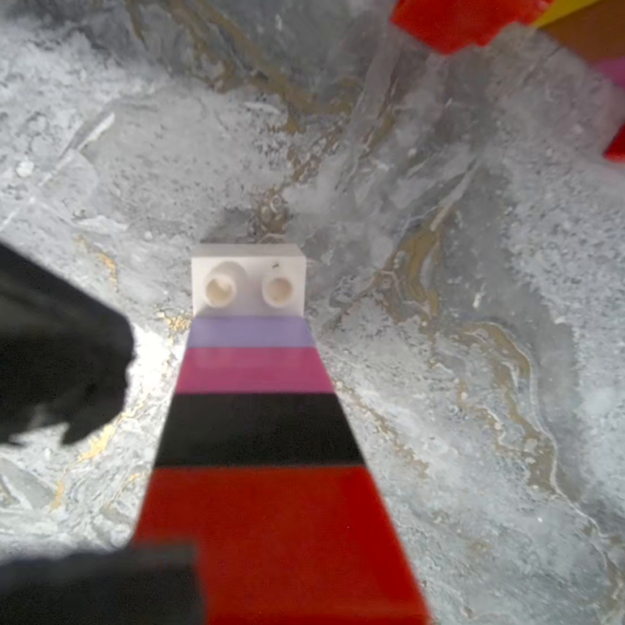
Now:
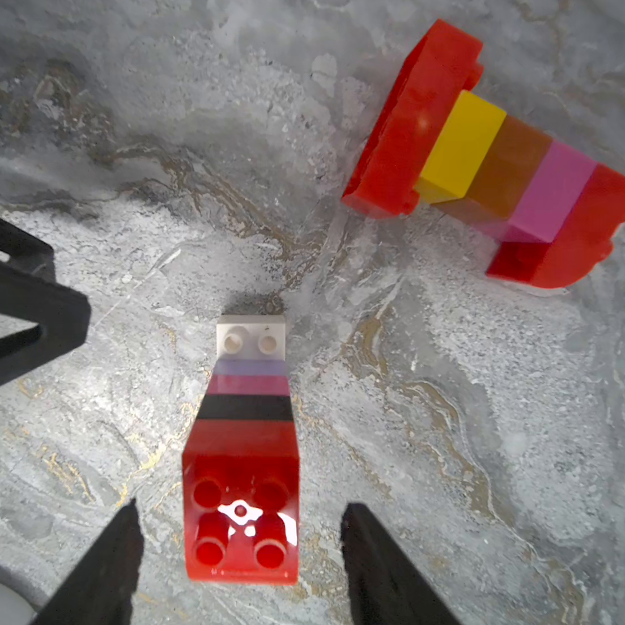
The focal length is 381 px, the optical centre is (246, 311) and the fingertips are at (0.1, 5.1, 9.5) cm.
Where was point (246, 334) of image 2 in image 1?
[241, 275]
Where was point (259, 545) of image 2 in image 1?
out of view
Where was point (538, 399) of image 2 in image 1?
out of view
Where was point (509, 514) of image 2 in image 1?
[574, 487]
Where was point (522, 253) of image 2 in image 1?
out of view
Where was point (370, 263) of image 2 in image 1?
[429, 138]
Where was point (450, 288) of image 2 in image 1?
[546, 179]
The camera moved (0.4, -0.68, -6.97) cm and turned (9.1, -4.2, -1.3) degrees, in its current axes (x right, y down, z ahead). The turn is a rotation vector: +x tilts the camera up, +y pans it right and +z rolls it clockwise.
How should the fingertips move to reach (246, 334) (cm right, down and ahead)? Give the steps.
Same point in image 1: (241, 275)
Lens distortion: small, but non-square pixels can throw off triangulation
Depth by eye: about 17.7 cm
Right of the camera = (x - centre x) * depth / focal length = (246 - 246) * 17.7 / 381 = 0.0 cm
Down from the camera = (y - centre y) * depth / focal length = (334 - 311) * 17.7 / 381 = 1.1 cm
Offset = (right, down, depth) - fingertips = (0.0, 1.1, 17.7) - (0.1, 5.1, 9.5) = (-0.1, -4.0, 8.2) cm
Would closing now pinch that exact spot? no
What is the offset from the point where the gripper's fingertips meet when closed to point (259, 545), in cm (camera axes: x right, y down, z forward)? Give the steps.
Same point in image 1: out of view, so can't triangulate
Depth by eye: about 10.3 cm
Right of the camera: about 0.4 cm
Down from the camera: about 5.9 cm
Offset = (right, down, depth) - fingertips = (0.4, 5.9, 10.3) - (0.1, 5.1, 9.5) = (0.3, 0.8, 0.8) cm
Would closing now pinch that exact spot? maybe
